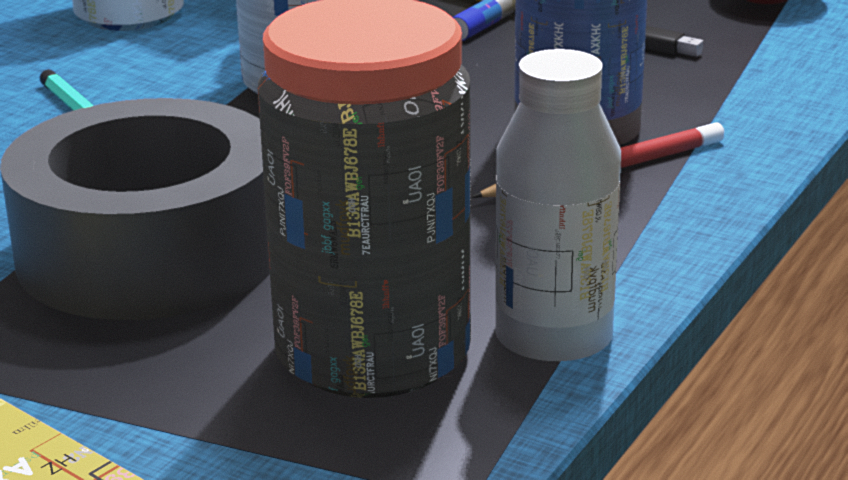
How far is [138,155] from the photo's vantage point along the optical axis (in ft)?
2.445

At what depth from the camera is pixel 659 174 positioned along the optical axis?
0.787 meters

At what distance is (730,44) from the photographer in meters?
0.933

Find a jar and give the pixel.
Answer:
[367,194]

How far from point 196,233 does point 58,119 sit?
4.34 inches

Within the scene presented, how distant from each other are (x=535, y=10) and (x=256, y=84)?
0.161 meters

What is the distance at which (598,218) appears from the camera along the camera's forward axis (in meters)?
0.619

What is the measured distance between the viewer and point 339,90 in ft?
1.845

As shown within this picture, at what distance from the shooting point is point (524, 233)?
24.49 inches

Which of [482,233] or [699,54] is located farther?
[699,54]

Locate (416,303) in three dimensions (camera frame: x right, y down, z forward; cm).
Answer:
(-0.3, 2.3, 60.2)

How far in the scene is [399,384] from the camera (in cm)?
61.5

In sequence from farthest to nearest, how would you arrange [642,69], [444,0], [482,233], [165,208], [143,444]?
[444,0]
[642,69]
[482,233]
[165,208]
[143,444]

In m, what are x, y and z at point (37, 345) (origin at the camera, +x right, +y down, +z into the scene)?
(-0.152, 0.041, 0.659)

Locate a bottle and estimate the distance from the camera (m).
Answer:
(557, 212), 0.613 m

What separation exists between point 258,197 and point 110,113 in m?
0.097

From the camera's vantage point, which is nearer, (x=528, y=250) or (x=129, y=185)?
(x=528, y=250)

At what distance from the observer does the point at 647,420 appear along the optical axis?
2.140ft

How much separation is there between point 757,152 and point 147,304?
311 millimetres
